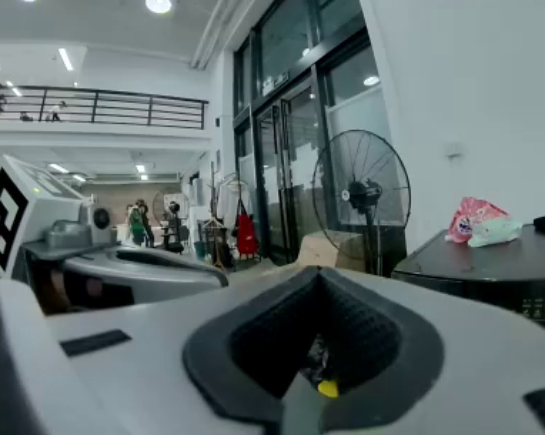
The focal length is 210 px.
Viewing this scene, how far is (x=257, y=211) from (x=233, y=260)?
0.832 m

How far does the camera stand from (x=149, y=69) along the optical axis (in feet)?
13.483

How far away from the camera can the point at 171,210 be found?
13.172ft

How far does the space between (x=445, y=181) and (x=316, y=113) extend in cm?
168.2

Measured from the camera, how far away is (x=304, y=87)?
2407 millimetres

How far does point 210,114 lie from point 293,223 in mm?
3438

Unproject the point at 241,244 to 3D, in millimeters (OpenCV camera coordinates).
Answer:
(-447, 397, 3252)

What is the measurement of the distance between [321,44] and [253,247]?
2.879m

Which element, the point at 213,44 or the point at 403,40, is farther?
the point at 213,44

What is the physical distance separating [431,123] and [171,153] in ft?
18.109

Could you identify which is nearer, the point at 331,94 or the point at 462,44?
the point at 462,44

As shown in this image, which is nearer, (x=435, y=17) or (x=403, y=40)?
(x=435, y=17)

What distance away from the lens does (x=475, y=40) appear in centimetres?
56.9

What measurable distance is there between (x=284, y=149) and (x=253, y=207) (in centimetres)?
122.2

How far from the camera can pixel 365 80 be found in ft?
5.565

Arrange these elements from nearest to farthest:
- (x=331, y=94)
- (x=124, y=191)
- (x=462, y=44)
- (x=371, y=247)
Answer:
(x=462, y=44) < (x=371, y=247) < (x=331, y=94) < (x=124, y=191)

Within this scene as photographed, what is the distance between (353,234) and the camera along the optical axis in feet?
5.604

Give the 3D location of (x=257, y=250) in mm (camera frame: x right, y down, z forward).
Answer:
(-227, 493, 3349)

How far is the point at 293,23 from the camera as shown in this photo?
248.9cm

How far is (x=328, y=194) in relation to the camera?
220.9 cm

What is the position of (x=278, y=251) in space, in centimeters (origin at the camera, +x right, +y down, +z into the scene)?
(8.8, 50.7, 326.6)

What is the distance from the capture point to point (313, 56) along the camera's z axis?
204.0cm

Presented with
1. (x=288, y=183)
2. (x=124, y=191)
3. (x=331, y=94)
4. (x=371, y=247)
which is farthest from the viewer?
(x=124, y=191)
